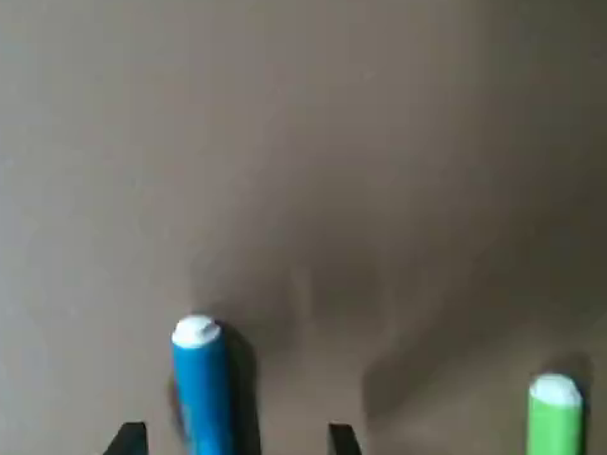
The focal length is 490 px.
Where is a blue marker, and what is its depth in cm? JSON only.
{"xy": [198, 350], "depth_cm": 14.7}
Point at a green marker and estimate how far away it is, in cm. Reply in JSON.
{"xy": [554, 406], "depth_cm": 15.9}
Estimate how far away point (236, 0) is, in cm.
13.6
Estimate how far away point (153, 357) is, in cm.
15.9
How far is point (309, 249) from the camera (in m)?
0.154
